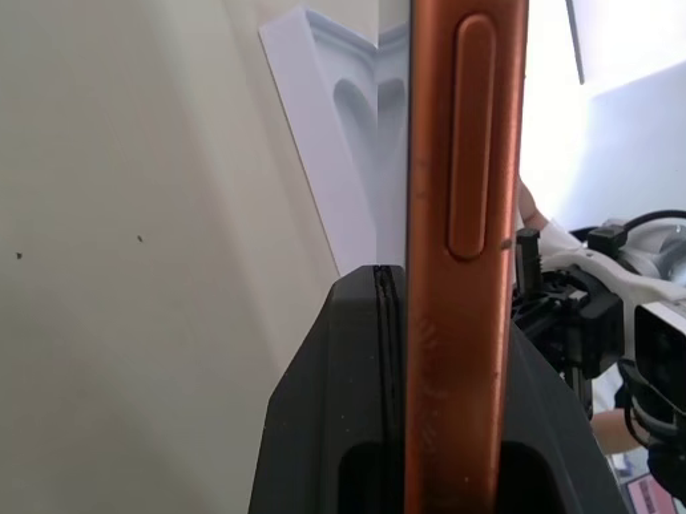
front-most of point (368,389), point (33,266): point (368,389)
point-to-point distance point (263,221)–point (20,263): 9.6 centimetres
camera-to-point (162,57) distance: 17.1 centimetres
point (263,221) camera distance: 19.6 centimetres
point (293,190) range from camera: 22.0 centimetres
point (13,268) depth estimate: 10.8 centimetres
